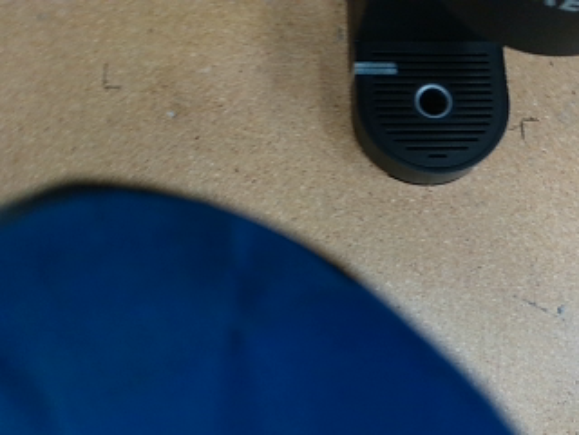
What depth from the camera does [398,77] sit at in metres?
0.428

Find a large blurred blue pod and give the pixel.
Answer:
(199, 327)

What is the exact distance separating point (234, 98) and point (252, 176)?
67mm

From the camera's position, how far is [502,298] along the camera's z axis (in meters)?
0.421

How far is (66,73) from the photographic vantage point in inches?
17.39

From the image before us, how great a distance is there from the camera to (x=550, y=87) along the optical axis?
18.35 inches

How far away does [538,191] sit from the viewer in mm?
443

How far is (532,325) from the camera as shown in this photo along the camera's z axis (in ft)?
1.369

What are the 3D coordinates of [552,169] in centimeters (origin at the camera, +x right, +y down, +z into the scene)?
(20.4, -3.8, 44.8)

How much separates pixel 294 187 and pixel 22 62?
0.237 metres

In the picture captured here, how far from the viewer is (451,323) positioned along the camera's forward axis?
16.30 inches

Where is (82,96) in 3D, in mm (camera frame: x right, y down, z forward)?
(-170, -94, 438)

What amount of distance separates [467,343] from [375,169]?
14.8 cm

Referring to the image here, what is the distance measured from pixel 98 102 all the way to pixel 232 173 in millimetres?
119

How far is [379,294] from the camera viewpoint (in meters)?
0.416
